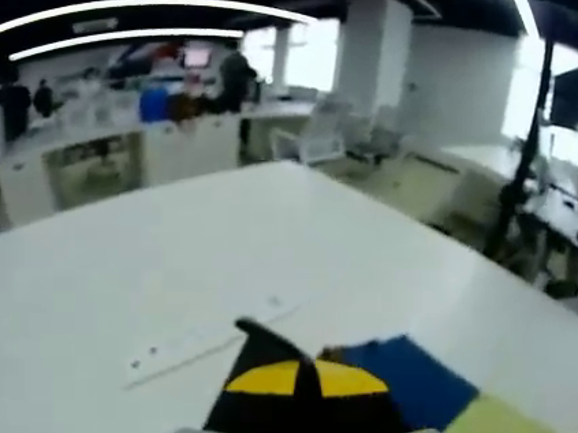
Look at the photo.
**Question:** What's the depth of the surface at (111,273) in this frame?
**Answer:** About 17.7 inches.

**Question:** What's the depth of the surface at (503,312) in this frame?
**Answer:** About 16.5 inches.

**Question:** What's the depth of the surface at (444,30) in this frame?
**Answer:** About 135.9 inches.

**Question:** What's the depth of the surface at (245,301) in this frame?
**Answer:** About 16.9 inches.

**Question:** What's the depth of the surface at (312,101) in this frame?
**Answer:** About 163.9 inches.

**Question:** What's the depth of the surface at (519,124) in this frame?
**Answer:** About 119.8 inches.

